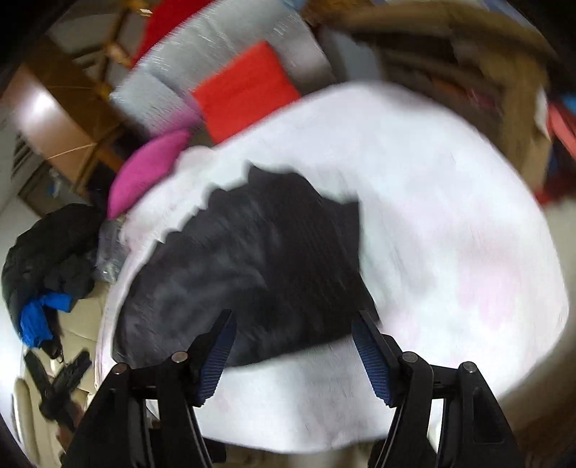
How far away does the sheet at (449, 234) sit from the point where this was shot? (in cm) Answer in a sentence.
Relative to the camera, the sheet at (449, 234) sits at a depth of 19.6 centimetres.
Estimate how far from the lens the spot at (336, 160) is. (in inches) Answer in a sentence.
The spot at (336, 160) appears at a camera distance of 14.2 inches.
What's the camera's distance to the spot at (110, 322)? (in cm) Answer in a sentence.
The depth of the spot at (110, 322) is 49.8 centimetres.
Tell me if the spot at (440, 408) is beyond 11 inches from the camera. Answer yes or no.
no
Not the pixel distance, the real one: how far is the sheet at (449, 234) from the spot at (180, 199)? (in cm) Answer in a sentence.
The spot at (180, 199) lies at a distance from the sheet at (449, 234) of about 71.2 centimetres.
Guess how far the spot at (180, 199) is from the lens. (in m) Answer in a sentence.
From the lens, the spot at (180, 199) is about 0.642 metres away.
